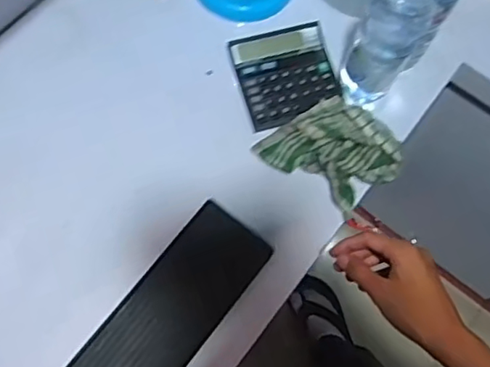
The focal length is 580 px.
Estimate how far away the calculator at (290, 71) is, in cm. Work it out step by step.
Opposite edges: (253, 36), (283, 125)
Real size ≈ 12.3 cm
Size in pixels = √((283 - 253)² + (125 - 36)²) = 94 px
Depth = focal length · real size / size in pixels = 580 · 12.3 / 94 = 75.9 cm
